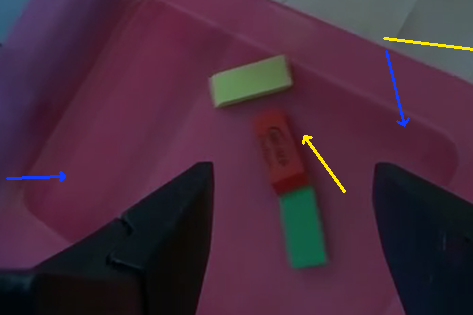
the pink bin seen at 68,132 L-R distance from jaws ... left: 0.142 meters
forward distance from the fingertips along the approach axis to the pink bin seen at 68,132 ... 0.177 meters
